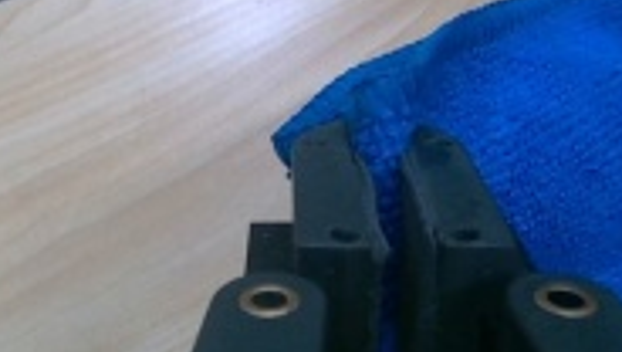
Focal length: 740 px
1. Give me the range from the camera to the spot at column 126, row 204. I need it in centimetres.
Roughly 24.9 centimetres.
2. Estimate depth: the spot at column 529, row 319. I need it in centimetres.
Approximately 6.6 centimetres.
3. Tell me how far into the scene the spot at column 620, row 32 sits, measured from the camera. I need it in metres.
Estimated at 0.141 metres.
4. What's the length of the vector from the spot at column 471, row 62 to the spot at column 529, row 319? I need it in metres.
Best guess: 0.056 metres.
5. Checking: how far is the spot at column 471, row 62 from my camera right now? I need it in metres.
The camera is 0.112 metres from the spot at column 471, row 62.
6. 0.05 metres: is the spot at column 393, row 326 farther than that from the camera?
Yes.
